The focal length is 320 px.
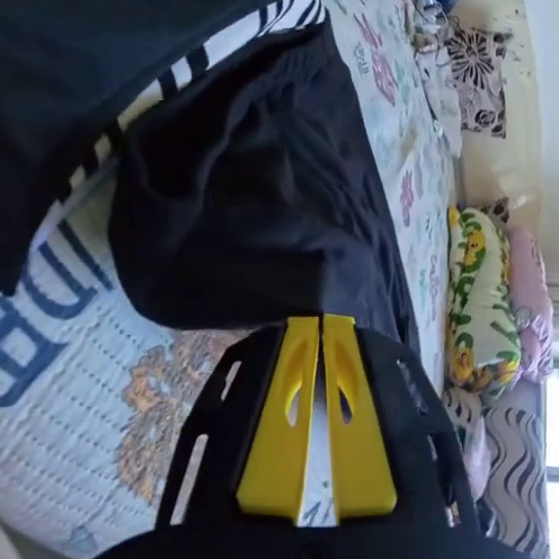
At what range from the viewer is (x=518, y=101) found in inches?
49.18

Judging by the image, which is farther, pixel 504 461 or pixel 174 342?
pixel 504 461

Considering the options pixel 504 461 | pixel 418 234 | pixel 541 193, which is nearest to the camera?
pixel 418 234

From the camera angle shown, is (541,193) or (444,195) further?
(541,193)

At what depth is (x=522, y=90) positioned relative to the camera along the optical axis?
47.62 inches

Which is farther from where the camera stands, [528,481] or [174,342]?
[528,481]

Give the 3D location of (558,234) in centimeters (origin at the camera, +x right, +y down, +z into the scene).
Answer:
(187.7, -35.8, 160.9)

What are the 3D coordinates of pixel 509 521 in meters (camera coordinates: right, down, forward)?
(0.780, 0.836, 0.692)

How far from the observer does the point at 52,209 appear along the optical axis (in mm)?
101

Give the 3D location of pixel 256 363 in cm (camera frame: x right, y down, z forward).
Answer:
(-0.8, 2.6, 9.6)

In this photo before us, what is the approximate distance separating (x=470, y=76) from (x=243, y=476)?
1.70m

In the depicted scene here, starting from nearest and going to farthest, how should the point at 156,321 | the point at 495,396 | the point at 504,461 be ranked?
the point at 156,321, the point at 504,461, the point at 495,396

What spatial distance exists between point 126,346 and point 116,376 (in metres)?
0.01

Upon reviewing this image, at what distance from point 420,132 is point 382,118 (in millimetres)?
408

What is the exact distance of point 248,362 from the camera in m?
0.10

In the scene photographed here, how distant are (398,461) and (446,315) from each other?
4.201 ft

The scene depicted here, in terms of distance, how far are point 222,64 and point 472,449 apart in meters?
1.08

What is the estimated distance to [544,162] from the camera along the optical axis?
4.629 feet

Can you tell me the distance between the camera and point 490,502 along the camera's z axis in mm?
771

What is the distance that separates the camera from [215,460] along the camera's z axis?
67 millimetres

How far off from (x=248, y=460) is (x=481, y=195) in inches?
80.87

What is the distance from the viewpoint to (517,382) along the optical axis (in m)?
1.19

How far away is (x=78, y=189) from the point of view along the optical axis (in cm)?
11.0
